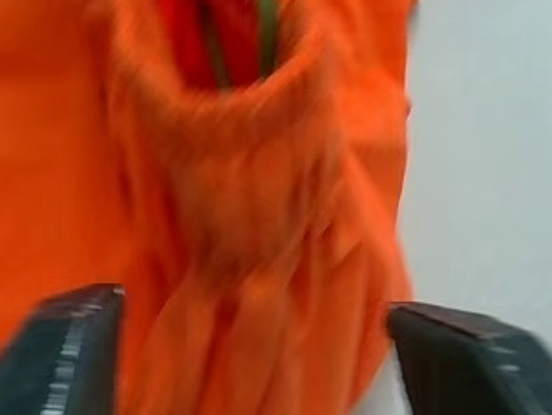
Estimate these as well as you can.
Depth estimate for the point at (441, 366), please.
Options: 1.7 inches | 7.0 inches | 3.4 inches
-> 3.4 inches
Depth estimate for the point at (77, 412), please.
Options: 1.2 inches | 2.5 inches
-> 2.5 inches
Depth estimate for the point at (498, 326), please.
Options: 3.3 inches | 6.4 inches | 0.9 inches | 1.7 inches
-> 3.3 inches
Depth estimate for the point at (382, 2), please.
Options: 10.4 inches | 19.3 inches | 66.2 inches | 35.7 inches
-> 10.4 inches
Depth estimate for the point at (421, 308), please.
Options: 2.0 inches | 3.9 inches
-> 3.9 inches
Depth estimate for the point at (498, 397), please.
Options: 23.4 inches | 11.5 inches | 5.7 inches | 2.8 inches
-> 2.8 inches
